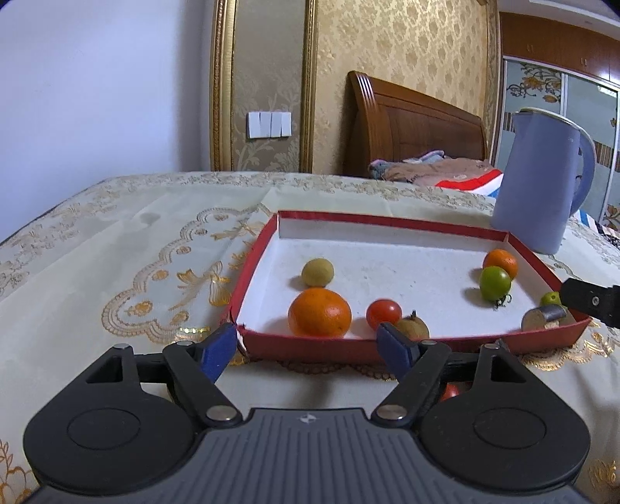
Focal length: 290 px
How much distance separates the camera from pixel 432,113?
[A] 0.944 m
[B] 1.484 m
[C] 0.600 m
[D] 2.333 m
[B]
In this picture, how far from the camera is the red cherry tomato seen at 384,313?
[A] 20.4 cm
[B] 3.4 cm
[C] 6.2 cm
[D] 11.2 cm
[A]
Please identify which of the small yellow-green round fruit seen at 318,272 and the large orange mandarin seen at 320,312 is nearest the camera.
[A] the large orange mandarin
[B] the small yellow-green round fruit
[A]
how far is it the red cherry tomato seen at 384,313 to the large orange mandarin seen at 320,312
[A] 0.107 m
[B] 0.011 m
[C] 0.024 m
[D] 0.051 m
[D]
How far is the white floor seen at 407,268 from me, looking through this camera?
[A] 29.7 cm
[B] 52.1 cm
[A]
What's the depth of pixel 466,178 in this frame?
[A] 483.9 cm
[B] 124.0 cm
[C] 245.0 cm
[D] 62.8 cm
[B]
